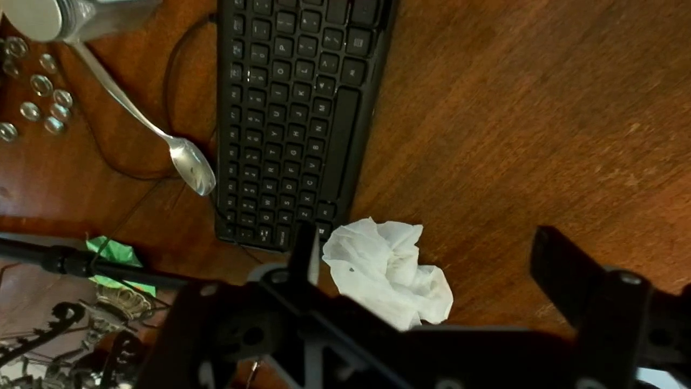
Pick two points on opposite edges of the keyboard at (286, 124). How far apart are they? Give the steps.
Actual span ~ 13.8 cm
Edge pixels: (218, 123), (369, 126)
Apparent span = sqrt((369 - 218)**2 + (126 - 123)**2) = 151 px
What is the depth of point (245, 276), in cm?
48.8
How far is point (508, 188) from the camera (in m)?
0.365
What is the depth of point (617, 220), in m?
0.361
